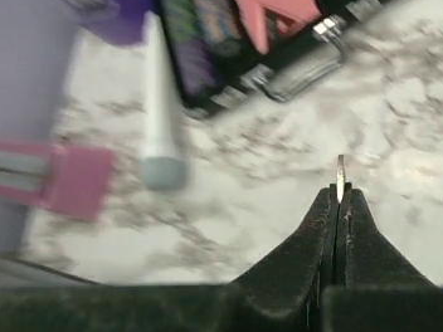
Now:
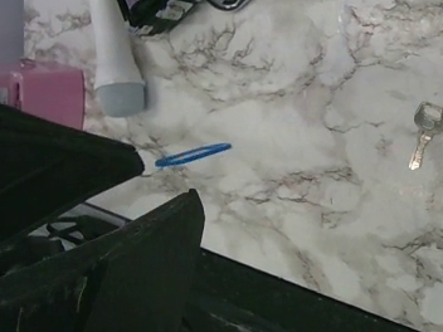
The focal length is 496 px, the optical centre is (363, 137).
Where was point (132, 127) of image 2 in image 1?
[159, 204]
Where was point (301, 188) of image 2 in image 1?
hidden
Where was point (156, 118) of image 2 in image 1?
[187, 195]
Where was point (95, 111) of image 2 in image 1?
[119, 189]
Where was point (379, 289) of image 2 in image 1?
out of view
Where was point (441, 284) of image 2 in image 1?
out of view
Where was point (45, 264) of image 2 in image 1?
on the gripper
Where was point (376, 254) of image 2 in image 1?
hidden
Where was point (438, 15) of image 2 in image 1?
out of view
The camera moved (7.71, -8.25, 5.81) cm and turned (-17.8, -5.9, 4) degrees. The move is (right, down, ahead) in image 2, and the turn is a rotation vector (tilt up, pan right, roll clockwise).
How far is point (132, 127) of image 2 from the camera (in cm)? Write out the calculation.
Same point in image 1: (159, 204)
Lens distortion: small
Corrected for the turn = (159, 204) rotated by (17.8, 5.9, -4) degrees = (216, 61)
Parallax in x = 216 - 132 = 84 px
Pixels from centre = 216 - 363 = -147 px
Depth = (focal length · move right - pixels from centre · move ahead) / parallax = (496 · 7.71 - (-147) · 5.81) / 84 = (3824.16 - (-854.07)) / 84 = 4678.23 / 84 = 55.7 cm
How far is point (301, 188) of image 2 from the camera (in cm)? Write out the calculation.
Same point in image 1: hidden, so can't triangulate
Estimated depth ≈ 43.9 cm
